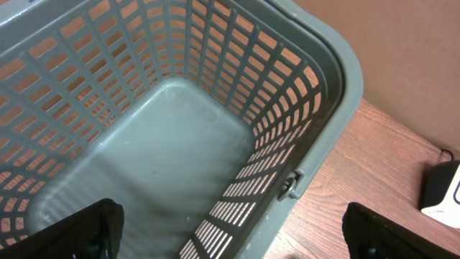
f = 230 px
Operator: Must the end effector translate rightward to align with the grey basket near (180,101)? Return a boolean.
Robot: False
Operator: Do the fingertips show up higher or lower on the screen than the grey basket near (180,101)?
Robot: In the picture, the fingertips appear lower than the grey basket near (180,101).
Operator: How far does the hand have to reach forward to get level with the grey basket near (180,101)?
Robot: For the fingertips to be even with the grey basket near (180,101), the arm must advance 37.1 cm.
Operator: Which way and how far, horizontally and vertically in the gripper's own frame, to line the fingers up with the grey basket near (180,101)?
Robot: To center the grey basket near (180,101) on the tool axis, the gripper moves 10.1 cm to the left and 8.2 cm down.
